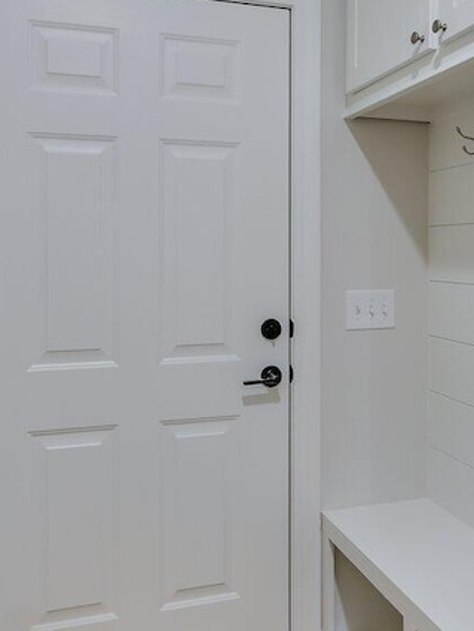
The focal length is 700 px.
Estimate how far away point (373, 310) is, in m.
2.117
